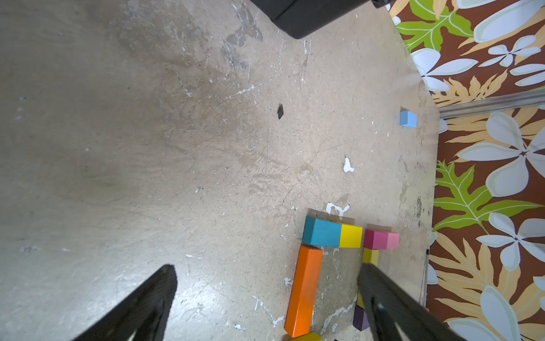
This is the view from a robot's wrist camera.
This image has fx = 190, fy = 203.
The point at (339, 169) lies at roughly 285 mm from the camera.
Of the pair the thin yellow block at (370, 257) and the point at (198, 258), the one farther out is the thin yellow block at (370, 257).
The point at (259, 278) appears at a camera distance of 197 mm.
The depth of the purple block at (360, 320) is 309 mm.
